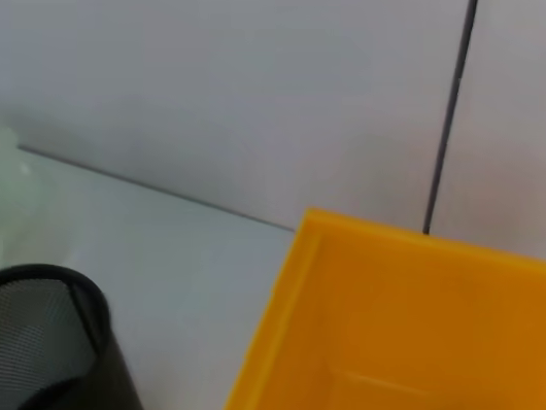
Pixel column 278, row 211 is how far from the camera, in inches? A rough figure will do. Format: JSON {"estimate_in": 18}
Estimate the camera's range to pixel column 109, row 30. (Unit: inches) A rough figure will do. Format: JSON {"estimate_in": 15}
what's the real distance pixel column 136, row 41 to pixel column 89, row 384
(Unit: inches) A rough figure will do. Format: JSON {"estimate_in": 9}
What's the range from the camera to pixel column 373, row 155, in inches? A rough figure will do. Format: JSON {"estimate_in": 15}
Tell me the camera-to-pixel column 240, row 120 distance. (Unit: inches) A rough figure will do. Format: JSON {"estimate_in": 16}
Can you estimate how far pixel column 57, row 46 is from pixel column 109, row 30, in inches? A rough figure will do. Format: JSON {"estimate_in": 2}
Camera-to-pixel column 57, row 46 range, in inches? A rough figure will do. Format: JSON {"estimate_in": 17}
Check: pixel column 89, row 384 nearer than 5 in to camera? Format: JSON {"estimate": false}
